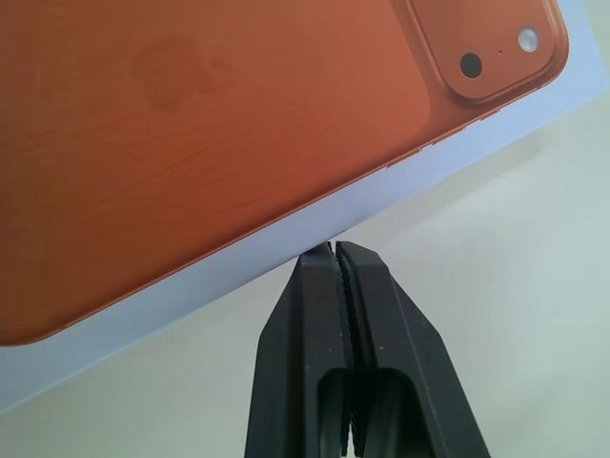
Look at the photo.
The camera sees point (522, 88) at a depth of 105 mm.
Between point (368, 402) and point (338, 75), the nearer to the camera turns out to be point (368, 402).
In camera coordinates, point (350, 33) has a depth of 100 mm.
